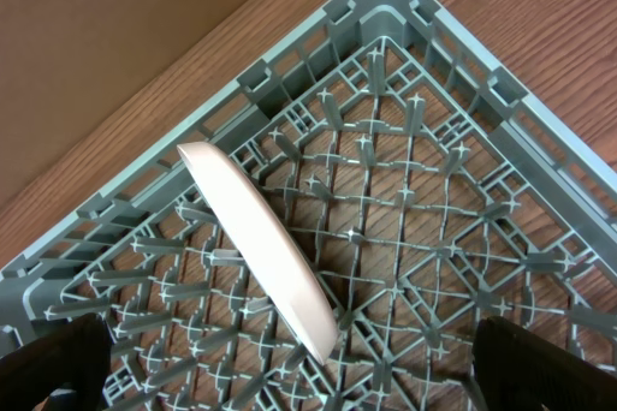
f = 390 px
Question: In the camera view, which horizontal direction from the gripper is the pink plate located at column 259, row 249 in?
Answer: left

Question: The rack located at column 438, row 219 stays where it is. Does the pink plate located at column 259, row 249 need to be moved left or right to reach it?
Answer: right

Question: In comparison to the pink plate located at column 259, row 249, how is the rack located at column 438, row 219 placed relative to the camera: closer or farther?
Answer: farther

